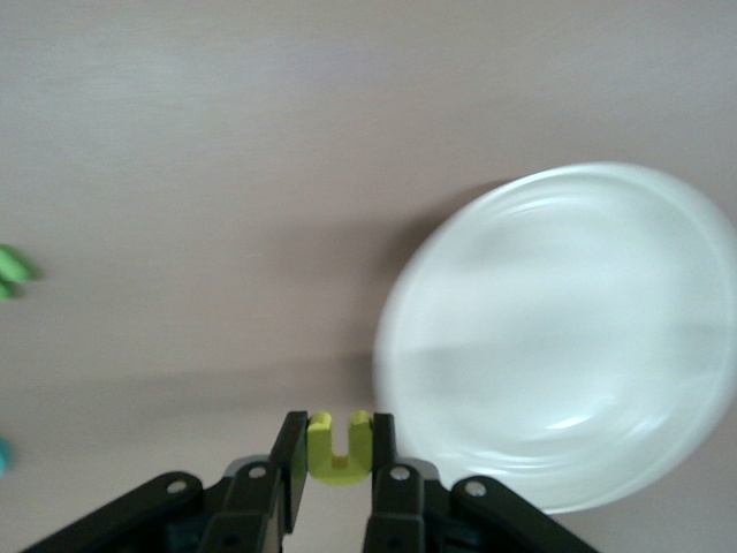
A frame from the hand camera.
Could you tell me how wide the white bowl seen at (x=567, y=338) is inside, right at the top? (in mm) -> 185
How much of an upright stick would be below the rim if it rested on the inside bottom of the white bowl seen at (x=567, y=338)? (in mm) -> 20
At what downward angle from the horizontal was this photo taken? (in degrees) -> 75
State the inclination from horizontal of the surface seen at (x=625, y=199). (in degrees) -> 36
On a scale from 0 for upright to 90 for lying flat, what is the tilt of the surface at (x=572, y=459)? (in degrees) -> 71
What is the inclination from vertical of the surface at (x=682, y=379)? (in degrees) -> 59
